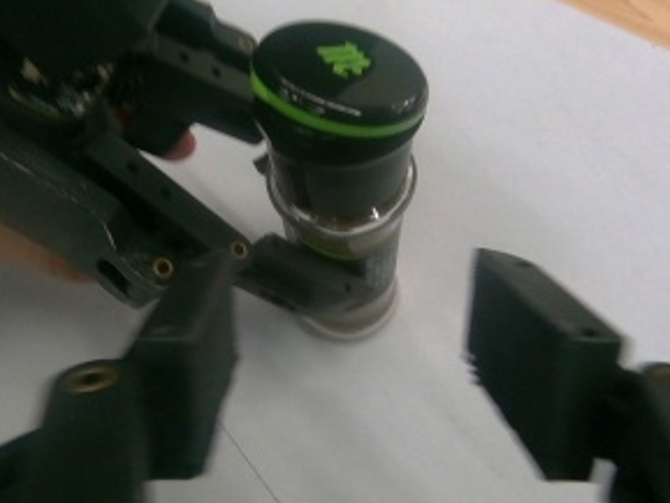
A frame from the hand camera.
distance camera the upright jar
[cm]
Looks like 11.8cm.
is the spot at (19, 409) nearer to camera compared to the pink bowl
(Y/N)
There isn't a pink bowl in this view.
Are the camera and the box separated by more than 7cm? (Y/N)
I can't see the box here.
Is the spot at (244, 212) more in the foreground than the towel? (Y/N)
The camera can't see the towel from here.
